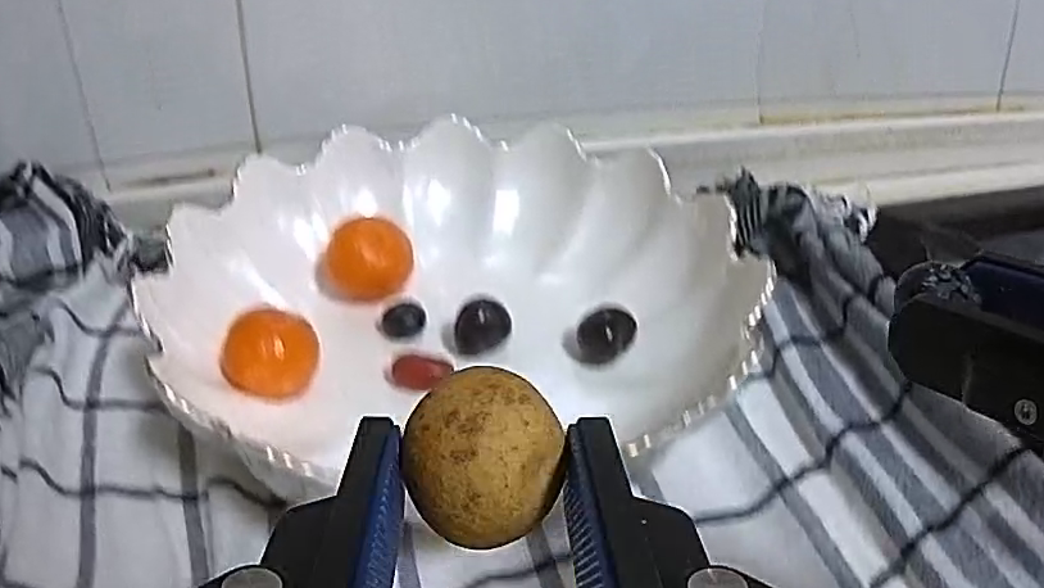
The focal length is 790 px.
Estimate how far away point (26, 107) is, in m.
0.428
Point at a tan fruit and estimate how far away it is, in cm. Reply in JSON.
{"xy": [482, 458], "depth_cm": 10.7}
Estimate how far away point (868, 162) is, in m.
0.546
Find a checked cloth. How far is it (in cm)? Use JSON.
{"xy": [82, 523], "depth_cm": 29.1}
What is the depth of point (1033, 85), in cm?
56.1
